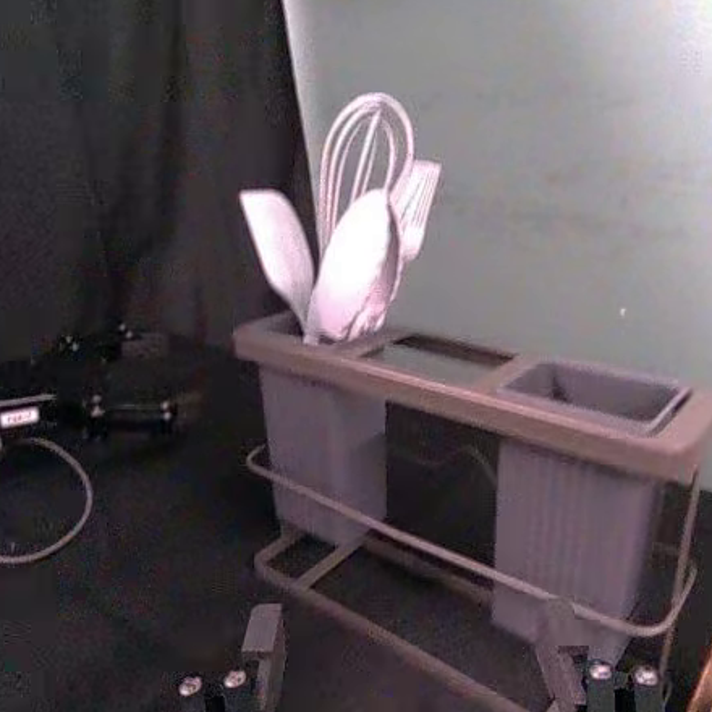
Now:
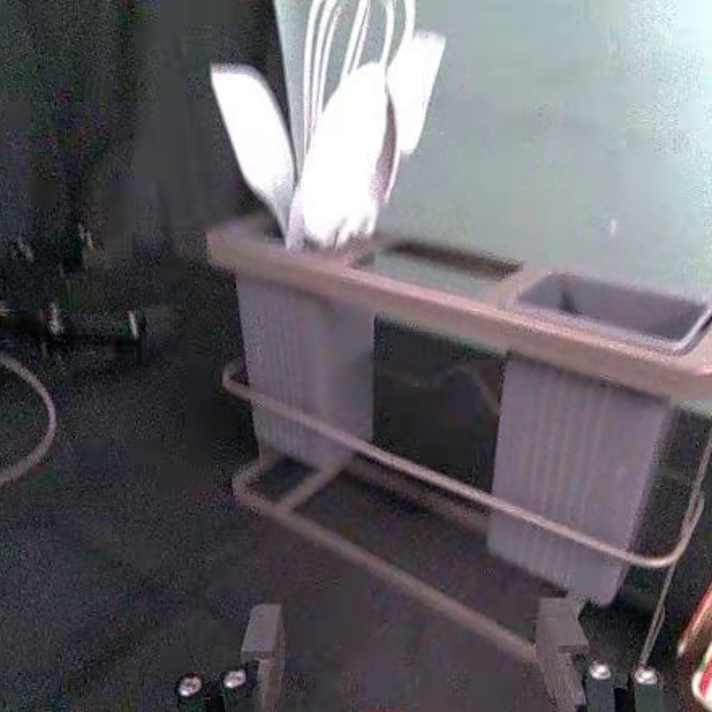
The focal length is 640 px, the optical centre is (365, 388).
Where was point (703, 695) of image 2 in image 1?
out of view
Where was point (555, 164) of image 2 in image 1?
[565, 255]
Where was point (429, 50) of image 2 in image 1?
[426, 176]
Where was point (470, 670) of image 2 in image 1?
out of view
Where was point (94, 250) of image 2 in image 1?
[133, 343]
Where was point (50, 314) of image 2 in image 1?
[92, 402]
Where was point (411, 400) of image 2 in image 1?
[427, 480]
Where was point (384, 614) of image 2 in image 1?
[396, 687]
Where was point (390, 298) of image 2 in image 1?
[395, 387]
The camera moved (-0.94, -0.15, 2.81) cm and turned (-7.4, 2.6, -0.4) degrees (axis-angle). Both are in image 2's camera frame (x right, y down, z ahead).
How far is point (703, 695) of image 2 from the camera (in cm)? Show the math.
Match in image 1: out of view, so can't triangulate
Depth by eye ≈ 25.2 cm
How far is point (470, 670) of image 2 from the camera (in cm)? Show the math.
Match in image 1: out of view, so can't triangulate
Depth by eye ≈ 28.8 cm
